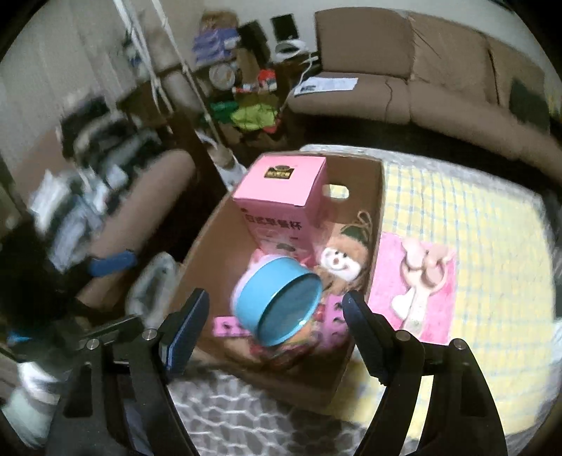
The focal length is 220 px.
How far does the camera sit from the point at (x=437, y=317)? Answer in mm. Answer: Looks like 233 mm.
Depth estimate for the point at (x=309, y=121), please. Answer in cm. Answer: Roughly 101.2 cm.
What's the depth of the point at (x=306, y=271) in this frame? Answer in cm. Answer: Depth: 23.2 cm.
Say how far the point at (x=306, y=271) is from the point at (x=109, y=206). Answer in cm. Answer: About 73.8 cm.
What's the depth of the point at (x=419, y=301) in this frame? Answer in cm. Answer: Its depth is about 24.4 cm.
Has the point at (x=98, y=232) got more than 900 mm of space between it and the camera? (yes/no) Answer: No.
